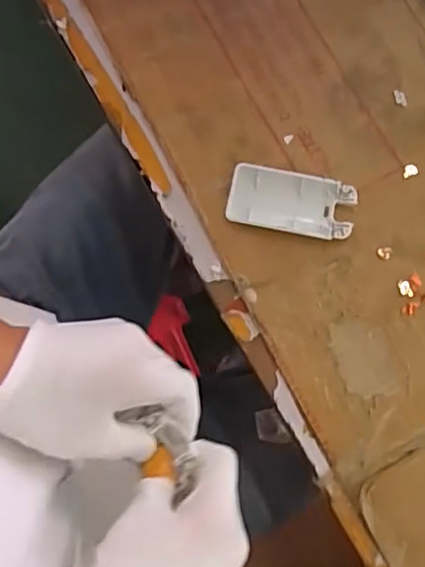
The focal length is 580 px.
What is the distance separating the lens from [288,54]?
0.451m

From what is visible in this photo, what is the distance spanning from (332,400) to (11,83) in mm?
1585

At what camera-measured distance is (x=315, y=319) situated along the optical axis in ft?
1.431

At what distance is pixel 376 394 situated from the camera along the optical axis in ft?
1.389

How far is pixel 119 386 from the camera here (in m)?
0.349

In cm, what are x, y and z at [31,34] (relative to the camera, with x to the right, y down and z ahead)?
(-48.8, -68.8, 160.0)

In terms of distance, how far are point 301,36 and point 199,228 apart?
0.178 meters

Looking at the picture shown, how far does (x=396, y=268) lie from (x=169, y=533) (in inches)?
9.14

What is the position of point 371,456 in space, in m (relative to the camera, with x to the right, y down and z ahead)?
(0.115, 0.120, 0.422)

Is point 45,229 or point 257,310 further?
point 45,229

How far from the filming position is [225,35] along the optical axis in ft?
1.504

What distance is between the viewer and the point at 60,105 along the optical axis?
1.770 m

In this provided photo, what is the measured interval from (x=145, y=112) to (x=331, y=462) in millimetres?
305

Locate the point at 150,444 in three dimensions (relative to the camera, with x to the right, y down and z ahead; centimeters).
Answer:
(-3.5, 9.6, 38.6)

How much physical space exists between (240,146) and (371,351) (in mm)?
186

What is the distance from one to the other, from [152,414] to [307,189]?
0.628ft

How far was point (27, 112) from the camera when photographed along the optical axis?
1.771 m

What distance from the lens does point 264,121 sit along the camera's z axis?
45.1cm

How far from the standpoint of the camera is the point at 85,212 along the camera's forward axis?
58.7 centimetres
